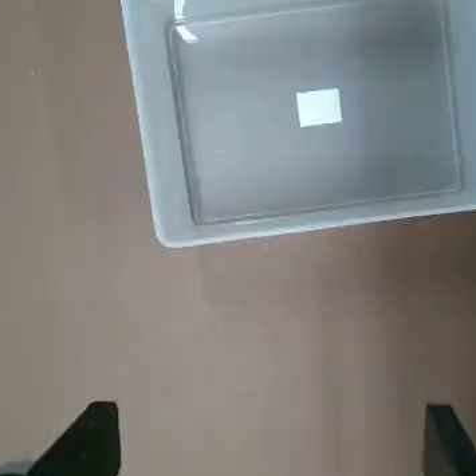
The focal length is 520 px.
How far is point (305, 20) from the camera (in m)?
0.553
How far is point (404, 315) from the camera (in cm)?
57.9
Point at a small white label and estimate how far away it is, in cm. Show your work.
Location: (319, 107)
Edge pixels: (298, 110), (340, 105)
Size in the image = √((340 − 298)² + (110 − 105)²) = 42 px
Actual size ≈ 4.5 cm
Depth = focal length × actual size / size in the image = 520 × 4.5 / 42 = 55.7 cm
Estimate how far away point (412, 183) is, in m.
0.570
